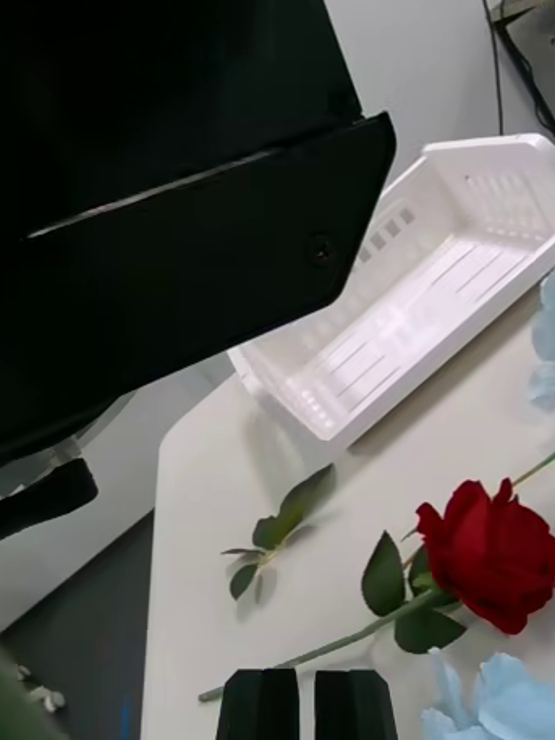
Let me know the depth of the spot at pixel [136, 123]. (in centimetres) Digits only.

7.4

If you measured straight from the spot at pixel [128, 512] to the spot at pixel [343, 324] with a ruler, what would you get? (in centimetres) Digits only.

210.4

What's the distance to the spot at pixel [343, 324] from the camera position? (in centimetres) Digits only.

83.1

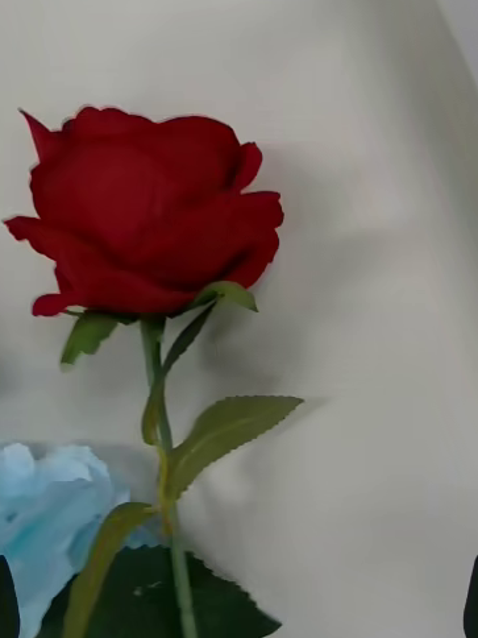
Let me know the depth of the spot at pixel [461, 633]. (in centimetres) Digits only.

18.9

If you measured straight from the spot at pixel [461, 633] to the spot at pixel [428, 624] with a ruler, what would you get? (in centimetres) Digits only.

1.1

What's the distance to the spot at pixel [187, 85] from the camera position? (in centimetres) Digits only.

19.8

